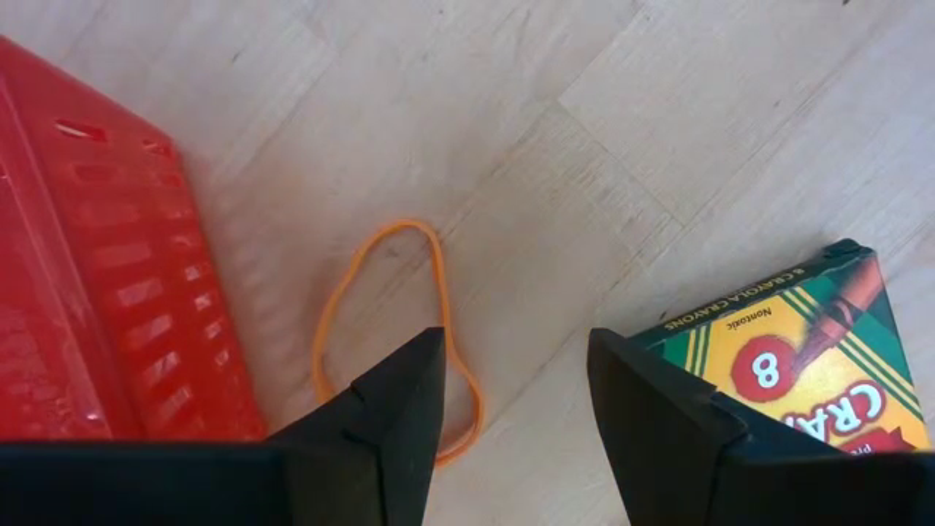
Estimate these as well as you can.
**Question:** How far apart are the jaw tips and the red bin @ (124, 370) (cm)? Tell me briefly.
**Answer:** 7.5 centimetres away.

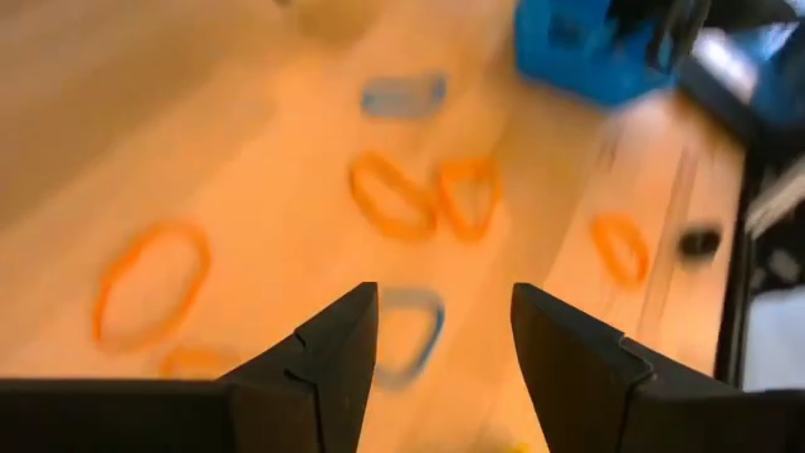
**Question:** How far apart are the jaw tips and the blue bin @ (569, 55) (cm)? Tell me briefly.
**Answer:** 32.5 centimetres away.

